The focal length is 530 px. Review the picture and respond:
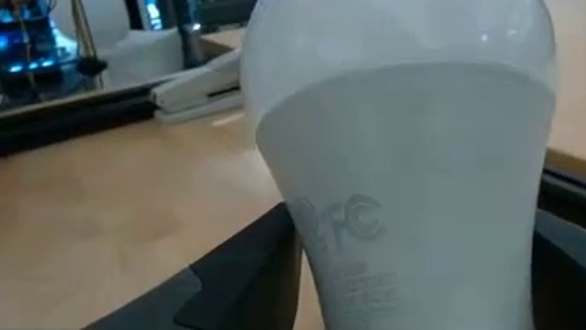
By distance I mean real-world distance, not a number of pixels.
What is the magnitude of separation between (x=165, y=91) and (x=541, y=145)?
0.460m

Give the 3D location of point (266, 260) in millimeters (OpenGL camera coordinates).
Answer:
(-4, -14, -81)

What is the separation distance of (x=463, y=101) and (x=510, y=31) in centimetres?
1.3

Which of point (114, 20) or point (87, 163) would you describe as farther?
point (114, 20)

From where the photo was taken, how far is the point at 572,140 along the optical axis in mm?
354

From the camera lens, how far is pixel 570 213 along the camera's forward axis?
0.271 meters

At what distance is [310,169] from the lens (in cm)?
8.2

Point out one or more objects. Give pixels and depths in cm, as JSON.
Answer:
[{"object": "plain white pear-shaped bulb", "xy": [396, 127], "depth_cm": 7.5}]

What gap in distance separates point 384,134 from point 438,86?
0.034 feet

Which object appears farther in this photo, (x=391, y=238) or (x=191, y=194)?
(x=191, y=194)

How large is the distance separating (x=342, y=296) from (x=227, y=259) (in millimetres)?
18

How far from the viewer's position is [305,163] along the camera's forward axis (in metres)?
0.083

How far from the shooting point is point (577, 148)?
339mm

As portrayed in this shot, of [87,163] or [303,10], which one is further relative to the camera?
[87,163]

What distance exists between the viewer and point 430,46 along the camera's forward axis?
0.240ft

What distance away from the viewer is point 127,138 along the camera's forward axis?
0.486 meters

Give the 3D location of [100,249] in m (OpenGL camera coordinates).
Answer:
(-0.109, -0.048, -0.319)

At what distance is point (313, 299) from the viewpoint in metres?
0.251
